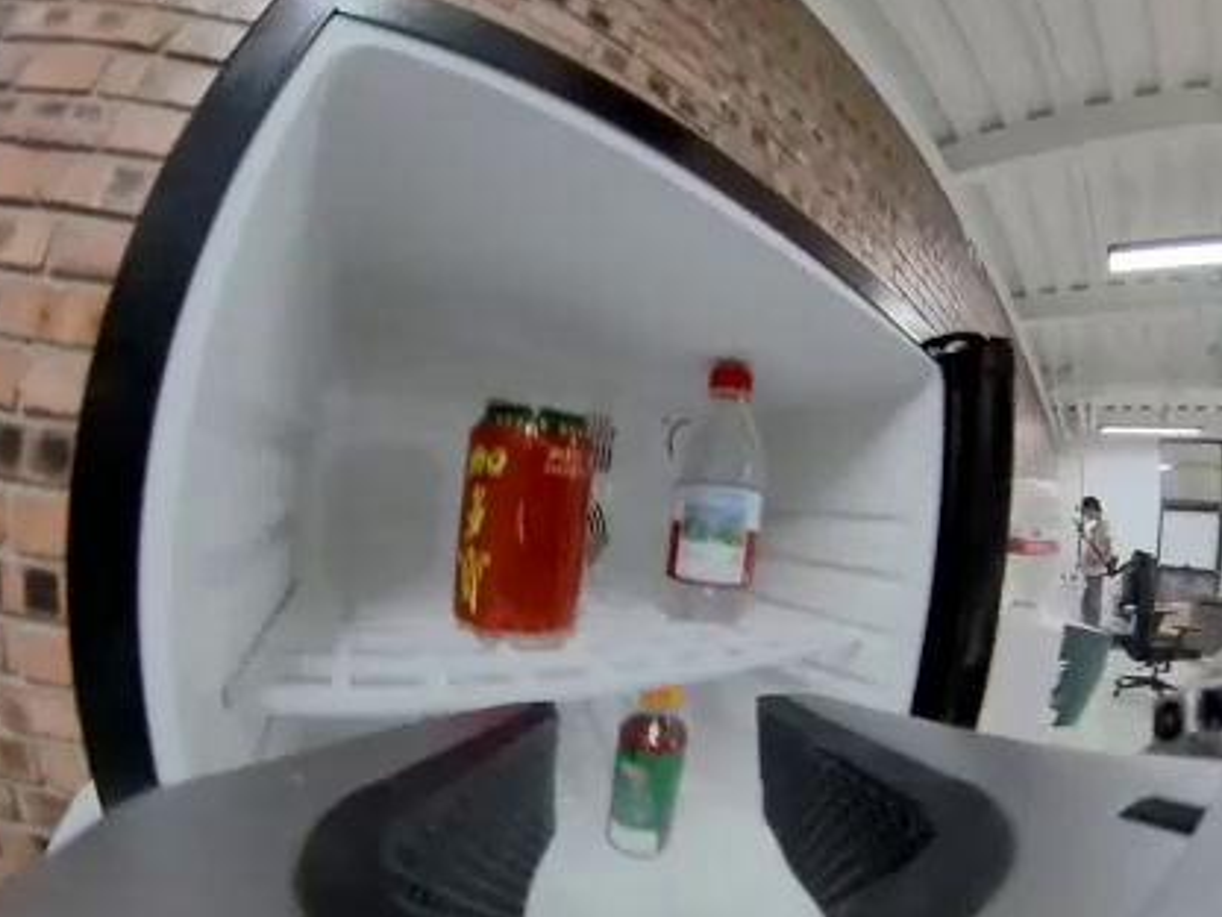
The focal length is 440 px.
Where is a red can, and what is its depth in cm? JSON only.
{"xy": [524, 518], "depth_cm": 20.0}
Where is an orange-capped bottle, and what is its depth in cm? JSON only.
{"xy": [647, 774], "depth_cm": 29.3}
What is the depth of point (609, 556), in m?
0.369
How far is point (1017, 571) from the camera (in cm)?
122.2
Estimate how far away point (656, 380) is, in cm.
35.4
